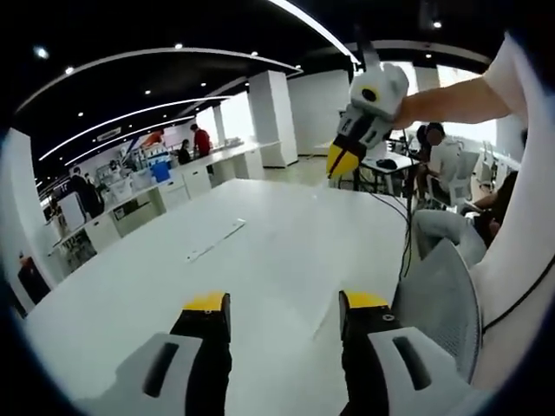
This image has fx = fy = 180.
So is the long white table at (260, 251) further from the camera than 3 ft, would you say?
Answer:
No
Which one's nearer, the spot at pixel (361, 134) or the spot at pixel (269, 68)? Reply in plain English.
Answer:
The spot at pixel (361, 134), by the look of it.
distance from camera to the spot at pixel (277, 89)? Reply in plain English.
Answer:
Roughly 11.9 ft.
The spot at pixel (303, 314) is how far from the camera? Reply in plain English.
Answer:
Approximately 1.1 ft.
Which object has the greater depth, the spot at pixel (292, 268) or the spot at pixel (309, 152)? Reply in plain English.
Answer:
That's the spot at pixel (309, 152).
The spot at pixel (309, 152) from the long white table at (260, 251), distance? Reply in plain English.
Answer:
I get 15.2 ft.
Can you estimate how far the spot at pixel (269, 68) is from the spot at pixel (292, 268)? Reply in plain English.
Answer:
Roughly 15.2 ft in a straight line.
